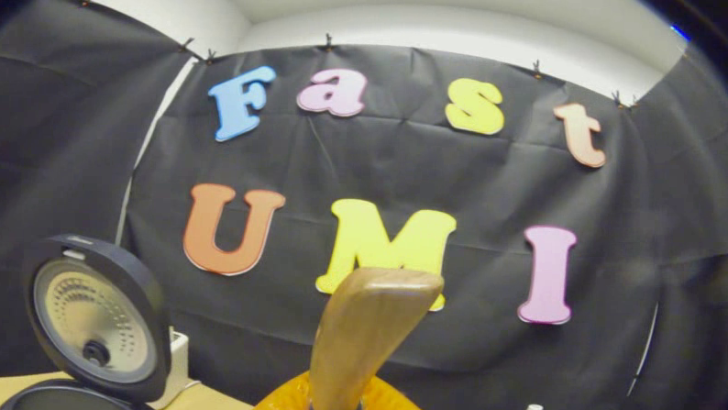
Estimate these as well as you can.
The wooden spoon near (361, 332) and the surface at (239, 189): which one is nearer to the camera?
the wooden spoon near (361, 332)

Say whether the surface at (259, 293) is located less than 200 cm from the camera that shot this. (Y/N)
Y

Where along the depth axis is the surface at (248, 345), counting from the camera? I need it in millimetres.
642 mm

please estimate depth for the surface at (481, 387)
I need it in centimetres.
59.3 cm

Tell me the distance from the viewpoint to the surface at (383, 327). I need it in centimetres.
7.8 cm

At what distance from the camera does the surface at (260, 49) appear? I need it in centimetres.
100.4 cm

